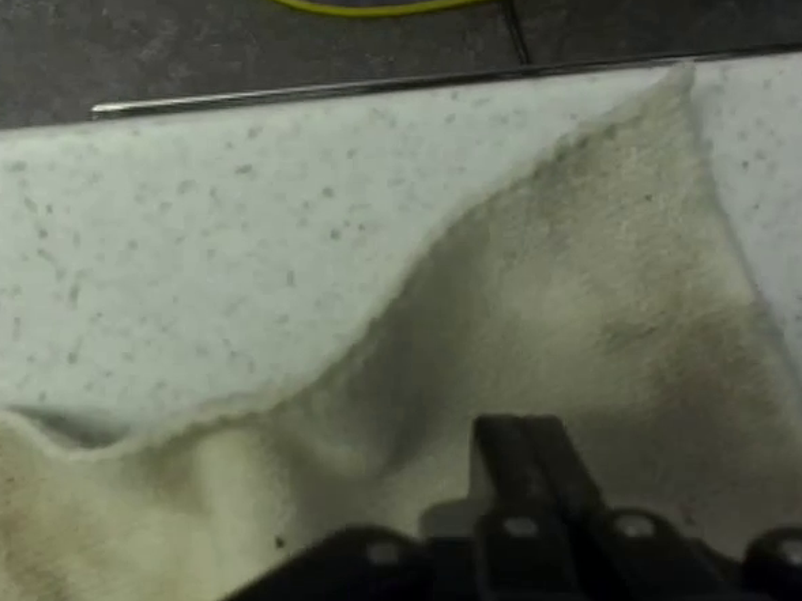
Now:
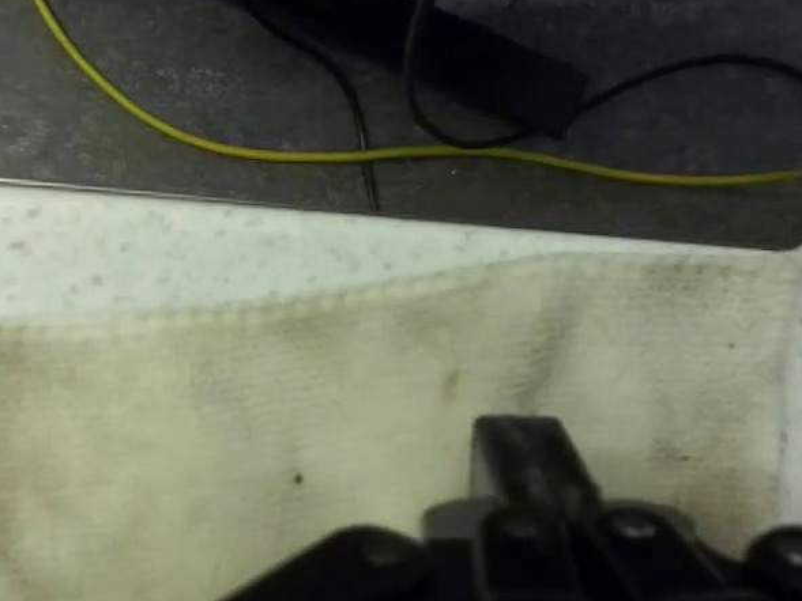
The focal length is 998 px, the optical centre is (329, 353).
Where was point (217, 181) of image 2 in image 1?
[352, 47]
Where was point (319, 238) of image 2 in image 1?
[564, 102]
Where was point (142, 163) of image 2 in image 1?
[274, 43]
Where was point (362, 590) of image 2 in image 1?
on the gripper
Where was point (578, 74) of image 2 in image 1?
out of view
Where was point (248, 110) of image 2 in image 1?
out of view
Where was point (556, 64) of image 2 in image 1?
out of view
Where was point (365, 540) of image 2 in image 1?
on the gripper
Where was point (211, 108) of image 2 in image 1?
out of view
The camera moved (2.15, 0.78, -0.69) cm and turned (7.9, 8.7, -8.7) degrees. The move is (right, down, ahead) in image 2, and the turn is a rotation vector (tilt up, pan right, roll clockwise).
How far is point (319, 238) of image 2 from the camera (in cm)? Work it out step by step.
Same point in image 1: (564, 102)
Lens distortion: small
Corrected for the turn = (564, 102) rotated by (-7.9, -8.7, 8.7) degrees = (429, 274)
Shift in x = 429 - 319 = 110 px
Pixels from centre = 429 - 329 = 100 px
Depth = (focal length * move right - pixels from centre * move ahead) / shift = (998 * 2.15 - 100 * (-0.69)) / 110 = (2145.7 - (-69)) / 110 = 2214.7 / 110 = 20.1 cm
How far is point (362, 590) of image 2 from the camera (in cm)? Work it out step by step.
Same point in image 1: it moves with the camera, so can't triangulate
Estimated depth ~ 11.3 cm
